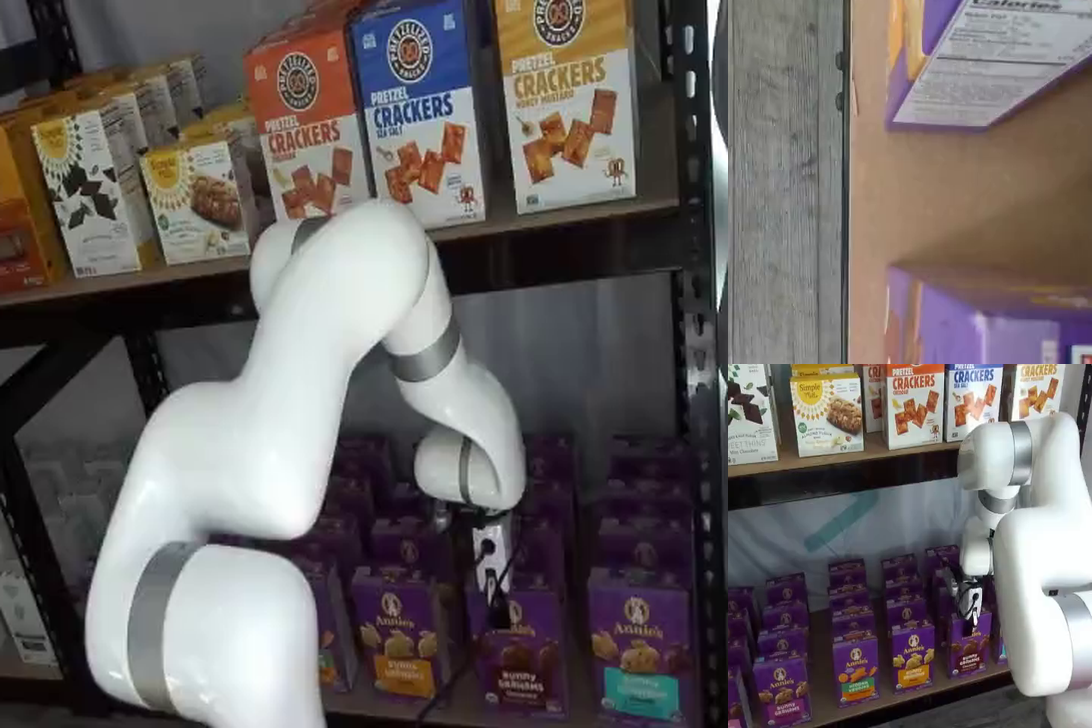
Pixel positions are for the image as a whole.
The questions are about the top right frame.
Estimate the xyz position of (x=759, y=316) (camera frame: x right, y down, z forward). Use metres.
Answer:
(-0.084, 0.075, 0.362)

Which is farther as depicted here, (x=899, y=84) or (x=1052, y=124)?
(x=1052, y=124)

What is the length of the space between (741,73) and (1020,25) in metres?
0.25

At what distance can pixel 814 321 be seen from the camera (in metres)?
0.37

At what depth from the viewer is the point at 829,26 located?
0.38m

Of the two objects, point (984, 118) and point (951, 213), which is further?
point (951, 213)

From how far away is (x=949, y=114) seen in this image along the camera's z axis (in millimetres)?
267

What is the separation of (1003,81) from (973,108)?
45mm

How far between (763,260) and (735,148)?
2.54 inches

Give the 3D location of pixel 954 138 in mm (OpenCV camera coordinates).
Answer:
(21, -20, 313)

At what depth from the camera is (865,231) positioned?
0.31 m

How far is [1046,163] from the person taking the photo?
31.7cm

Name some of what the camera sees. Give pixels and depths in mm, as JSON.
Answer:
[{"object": "wooden board", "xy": [986, 200], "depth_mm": 313}]

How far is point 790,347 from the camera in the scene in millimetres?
363

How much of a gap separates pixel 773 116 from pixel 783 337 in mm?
124

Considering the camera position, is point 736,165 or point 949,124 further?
point 736,165

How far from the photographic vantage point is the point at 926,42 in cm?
17.6

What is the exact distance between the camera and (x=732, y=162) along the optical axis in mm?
367
